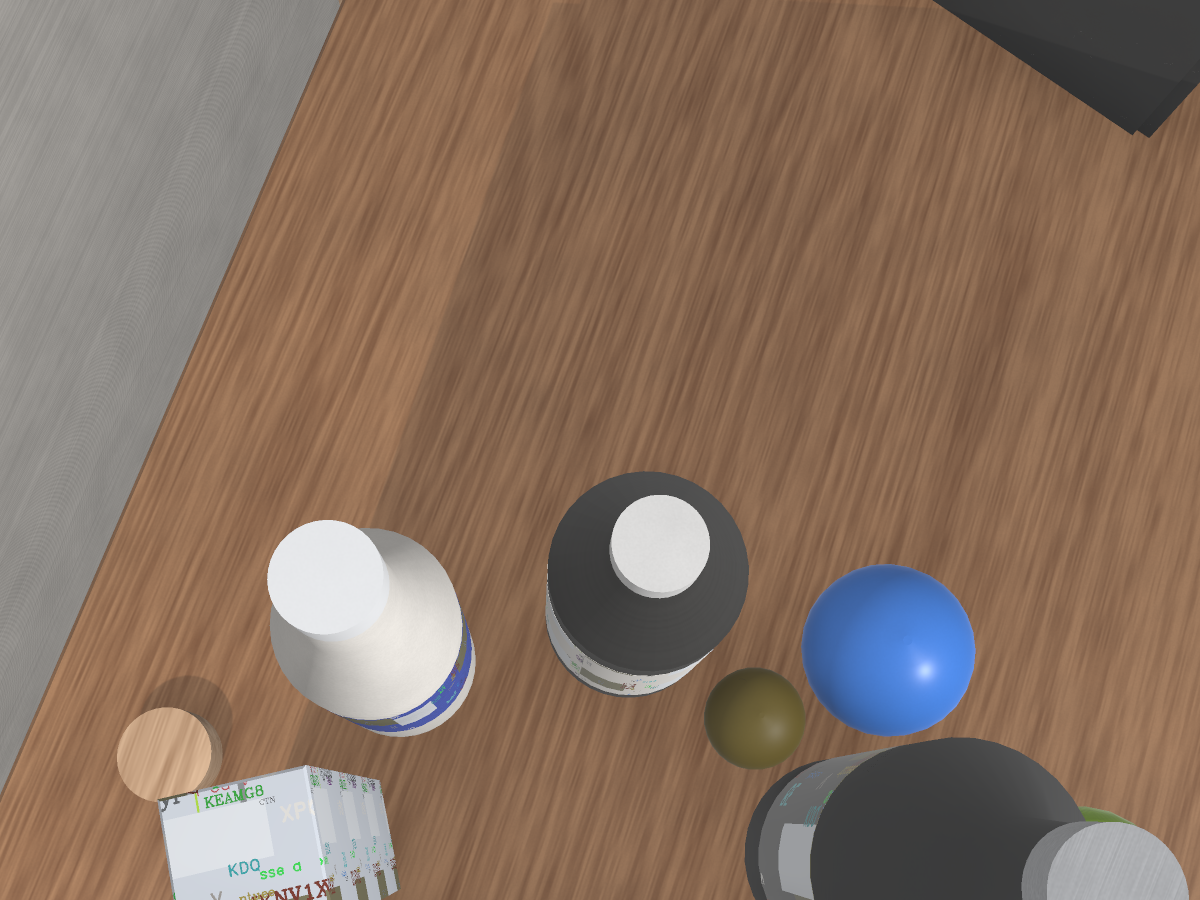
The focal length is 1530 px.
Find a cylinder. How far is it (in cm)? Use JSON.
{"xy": [169, 754], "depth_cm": 58.7}
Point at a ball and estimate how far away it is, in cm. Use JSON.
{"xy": [754, 718], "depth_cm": 58.2}
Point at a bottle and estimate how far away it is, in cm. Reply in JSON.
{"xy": [643, 582], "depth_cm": 46.0}
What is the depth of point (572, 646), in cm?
53.1
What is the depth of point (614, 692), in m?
0.602
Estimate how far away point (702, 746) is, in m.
0.618
